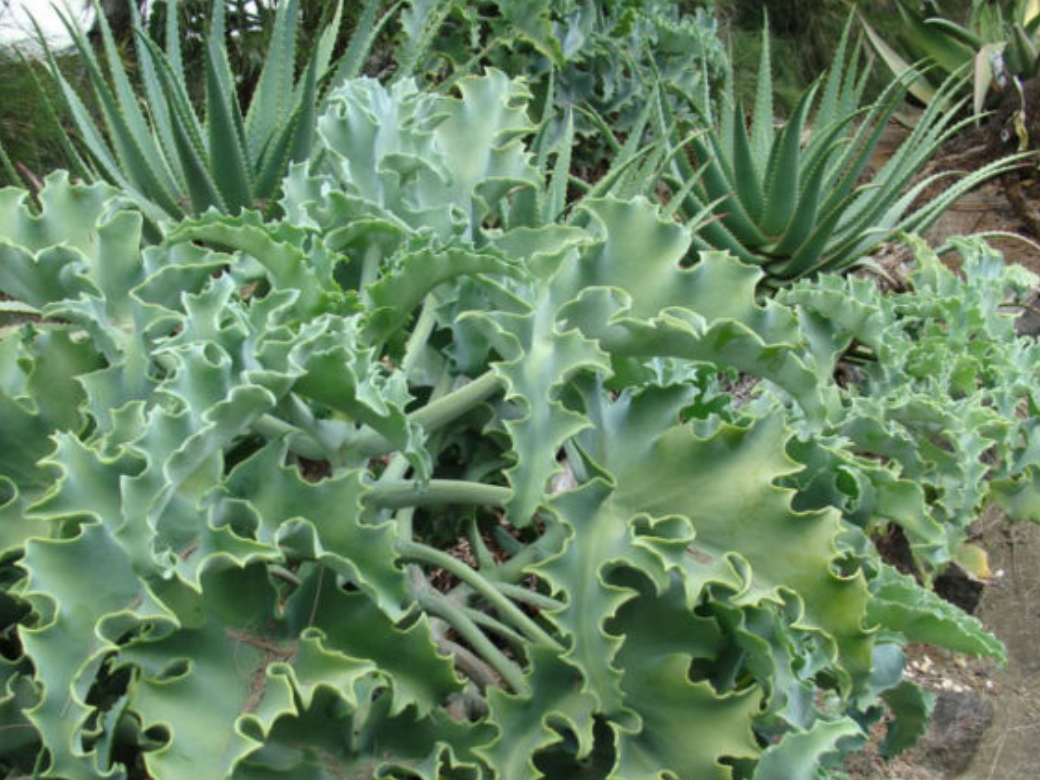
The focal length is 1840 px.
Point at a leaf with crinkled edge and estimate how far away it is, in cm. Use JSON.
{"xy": [78, 636], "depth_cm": 145.0}
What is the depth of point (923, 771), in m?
2.19
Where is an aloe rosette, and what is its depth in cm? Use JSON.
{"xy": [814, 173], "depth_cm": 278.7}
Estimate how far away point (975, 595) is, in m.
2.46
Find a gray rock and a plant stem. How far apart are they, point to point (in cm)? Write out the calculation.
Gray rock: pixel (953, 732), depth ≈ 221.8 cm
Plant stem: pixel (480, 587), depth ≈ 164.0 cm
Gap across the image ≈ 61.6 cm
Depth gap = 221.8 - 164.0 = 57.8 cm
Total distance = sqrt(gap across the image^2 + depth gap^2) = sqrt(61.6^2 + 57.8^2) = 84.5 cm
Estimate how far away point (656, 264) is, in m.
1.71
